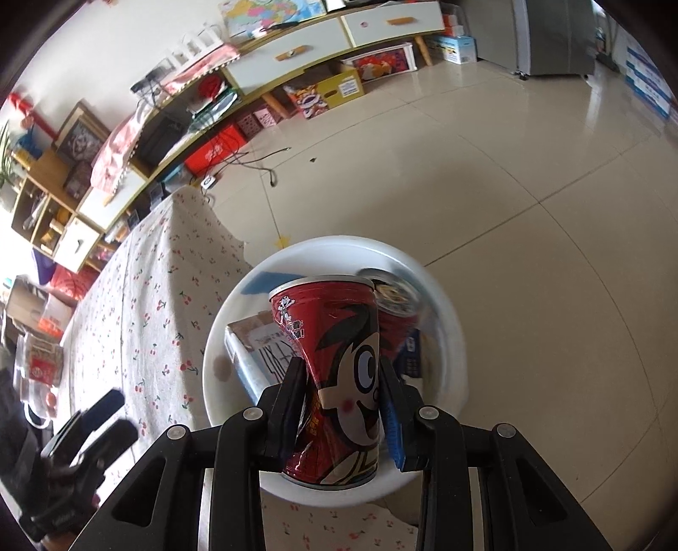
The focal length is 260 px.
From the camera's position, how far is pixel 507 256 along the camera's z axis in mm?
438

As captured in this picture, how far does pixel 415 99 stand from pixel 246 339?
3.264ft

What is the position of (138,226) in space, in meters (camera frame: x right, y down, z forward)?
(-0.331, -0.117, 0.322)

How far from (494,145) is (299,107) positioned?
2.409ft

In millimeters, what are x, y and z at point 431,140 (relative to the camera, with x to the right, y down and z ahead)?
(259, -452, 617)

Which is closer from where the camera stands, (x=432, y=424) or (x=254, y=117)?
(x=432, y=424)

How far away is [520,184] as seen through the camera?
481 mm

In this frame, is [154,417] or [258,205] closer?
[154,417]

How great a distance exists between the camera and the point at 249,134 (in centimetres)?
95.4

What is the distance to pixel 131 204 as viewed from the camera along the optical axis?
0.882 metres

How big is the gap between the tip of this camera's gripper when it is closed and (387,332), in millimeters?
31

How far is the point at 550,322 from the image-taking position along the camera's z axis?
0.367m

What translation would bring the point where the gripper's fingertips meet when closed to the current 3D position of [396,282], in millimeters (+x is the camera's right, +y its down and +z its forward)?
(35, -47, 36)

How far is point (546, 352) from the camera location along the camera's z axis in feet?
1.157

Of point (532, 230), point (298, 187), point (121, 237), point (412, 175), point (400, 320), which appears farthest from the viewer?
point (121, 237)

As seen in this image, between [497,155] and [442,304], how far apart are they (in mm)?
649

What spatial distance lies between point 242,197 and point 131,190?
611 millimetres

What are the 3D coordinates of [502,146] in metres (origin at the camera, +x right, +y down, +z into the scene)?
(0.454, -0.428, 0.537)

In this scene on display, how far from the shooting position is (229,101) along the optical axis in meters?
0.703

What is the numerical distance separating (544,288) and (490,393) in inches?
8.99

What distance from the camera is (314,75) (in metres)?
0.802

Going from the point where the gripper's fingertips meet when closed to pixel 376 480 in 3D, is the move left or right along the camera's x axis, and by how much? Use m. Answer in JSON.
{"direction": "right", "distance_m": 0.019}

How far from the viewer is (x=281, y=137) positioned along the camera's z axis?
0.865 meters

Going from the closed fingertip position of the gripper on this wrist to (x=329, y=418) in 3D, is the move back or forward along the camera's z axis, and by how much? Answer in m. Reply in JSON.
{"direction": "back", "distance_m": 0.040}

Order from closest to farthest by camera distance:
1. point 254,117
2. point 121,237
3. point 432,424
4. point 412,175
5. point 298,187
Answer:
point 432,424 < point 412,175 < point 298,187 < point 254,117 < point 121,237

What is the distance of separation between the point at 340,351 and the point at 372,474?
0.057m

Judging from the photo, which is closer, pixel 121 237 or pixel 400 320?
pixel 400 320
